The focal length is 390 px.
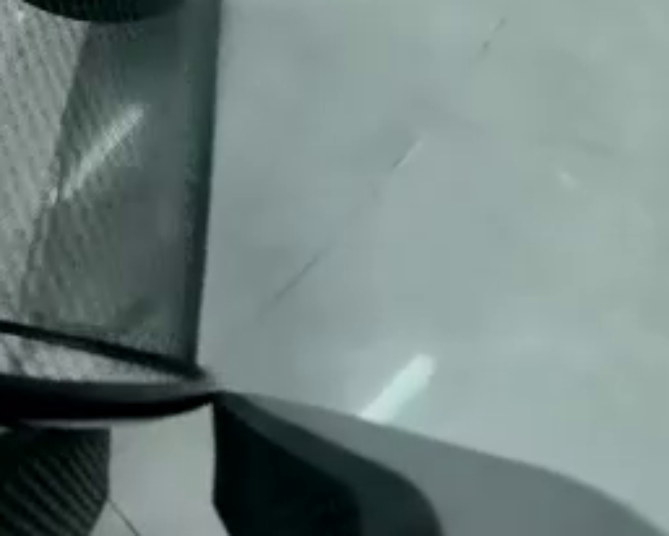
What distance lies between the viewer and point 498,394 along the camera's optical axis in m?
0.223

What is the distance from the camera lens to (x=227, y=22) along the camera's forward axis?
0.243 meters

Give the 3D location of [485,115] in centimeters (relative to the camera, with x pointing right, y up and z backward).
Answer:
(9.4, 8.6, -23.8)

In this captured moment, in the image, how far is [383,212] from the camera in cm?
23.2

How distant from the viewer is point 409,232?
230mm

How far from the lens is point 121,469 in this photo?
0.706 ft

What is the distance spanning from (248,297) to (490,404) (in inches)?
5.66

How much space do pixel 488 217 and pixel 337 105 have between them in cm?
10.8

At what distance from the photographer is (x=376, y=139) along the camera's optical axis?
23.6 centimetres

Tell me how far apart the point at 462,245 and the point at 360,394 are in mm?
96

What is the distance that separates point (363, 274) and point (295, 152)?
0.268 ft

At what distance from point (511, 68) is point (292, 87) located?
139mm

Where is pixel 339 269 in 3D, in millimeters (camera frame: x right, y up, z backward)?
(3, -1, -228)

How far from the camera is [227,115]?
236 millimetres

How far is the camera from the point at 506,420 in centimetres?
22.2

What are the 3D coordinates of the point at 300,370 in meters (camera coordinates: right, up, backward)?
(-0.017, -0.057, -0.223)

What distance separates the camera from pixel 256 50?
0.789 ft

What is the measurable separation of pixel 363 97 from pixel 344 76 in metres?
0.019
